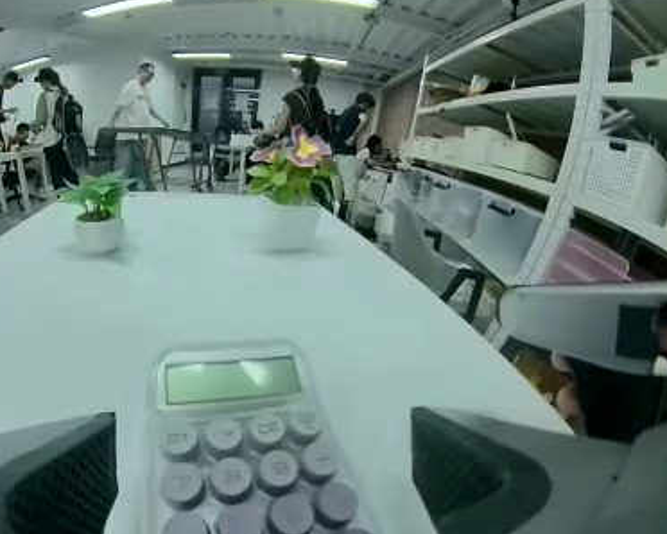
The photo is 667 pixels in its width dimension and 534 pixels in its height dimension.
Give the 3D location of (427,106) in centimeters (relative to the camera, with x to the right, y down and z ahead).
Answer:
(89.1, -143.2, 228.4)

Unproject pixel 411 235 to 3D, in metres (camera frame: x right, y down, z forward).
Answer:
(0.317, -0.127, 1.110)

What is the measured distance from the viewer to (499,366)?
0.807 ft

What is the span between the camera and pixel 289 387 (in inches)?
5.83

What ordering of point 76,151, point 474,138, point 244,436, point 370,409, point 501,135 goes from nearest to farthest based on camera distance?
point 244,436
point 370,409
point 501,135
point 474,138
point 76,151

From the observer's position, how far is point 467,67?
199.0 centimetres

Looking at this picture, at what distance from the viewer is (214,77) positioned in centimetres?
452.3

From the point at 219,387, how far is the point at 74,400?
0.10 meters

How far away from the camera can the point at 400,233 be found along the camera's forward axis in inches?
46.43

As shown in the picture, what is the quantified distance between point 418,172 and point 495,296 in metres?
1.27

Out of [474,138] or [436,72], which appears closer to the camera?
[474,138]

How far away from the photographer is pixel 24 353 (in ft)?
0.36

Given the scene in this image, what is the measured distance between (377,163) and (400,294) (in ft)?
13.56

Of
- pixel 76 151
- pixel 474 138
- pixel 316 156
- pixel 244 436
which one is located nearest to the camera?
pixel 244 436

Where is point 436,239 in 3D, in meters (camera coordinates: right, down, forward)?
(0.563, -0.152, 1.485)

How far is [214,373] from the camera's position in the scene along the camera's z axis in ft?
0.47

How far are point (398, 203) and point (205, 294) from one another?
3.479ft

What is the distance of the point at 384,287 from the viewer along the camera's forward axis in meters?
0.34

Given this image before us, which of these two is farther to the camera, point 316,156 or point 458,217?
point 458,217

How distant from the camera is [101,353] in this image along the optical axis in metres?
0.14

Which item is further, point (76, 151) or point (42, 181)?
point (42, 181)

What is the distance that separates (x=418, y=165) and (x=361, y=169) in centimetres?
134.2

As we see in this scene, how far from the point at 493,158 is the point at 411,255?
2.859 feet
